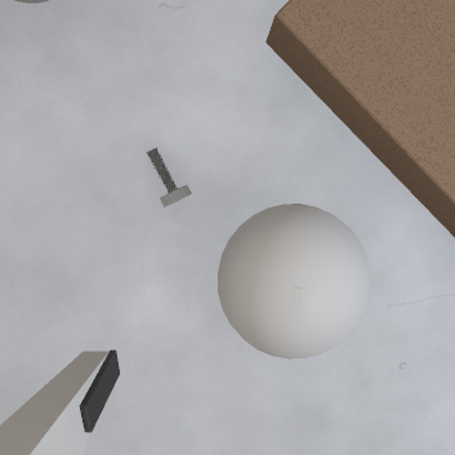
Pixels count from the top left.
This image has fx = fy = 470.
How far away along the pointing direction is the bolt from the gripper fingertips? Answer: 11.6 centimetres.
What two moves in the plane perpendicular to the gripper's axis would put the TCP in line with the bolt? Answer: Left by 5.7 centimetres and up by 0.8 centimetres.
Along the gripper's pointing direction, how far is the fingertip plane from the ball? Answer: 5.9 centimetres.
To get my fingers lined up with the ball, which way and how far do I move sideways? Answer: Right by 0.2 centimetres.
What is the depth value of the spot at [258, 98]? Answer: 23.0 centimetres.
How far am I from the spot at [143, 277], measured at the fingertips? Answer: 13.8 centimetres.
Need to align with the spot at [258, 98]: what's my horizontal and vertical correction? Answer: Left by 1.6 centimetres and up by 4.3 centimetres.
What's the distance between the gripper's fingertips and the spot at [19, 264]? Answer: 17.0 centimetres.
